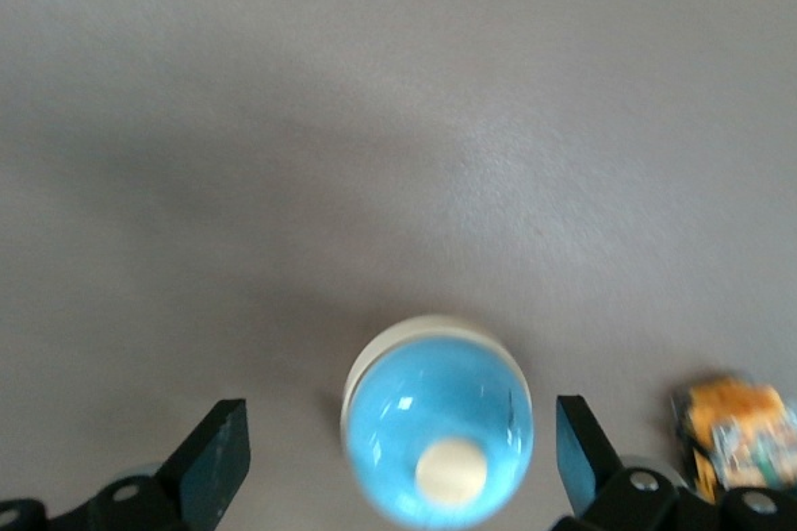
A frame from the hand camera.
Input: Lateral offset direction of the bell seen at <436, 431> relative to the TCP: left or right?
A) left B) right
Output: B
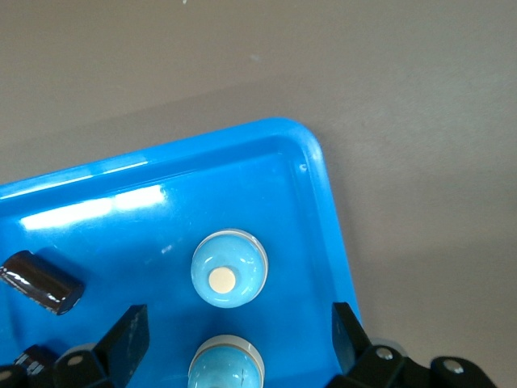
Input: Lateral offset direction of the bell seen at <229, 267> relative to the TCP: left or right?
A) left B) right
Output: A
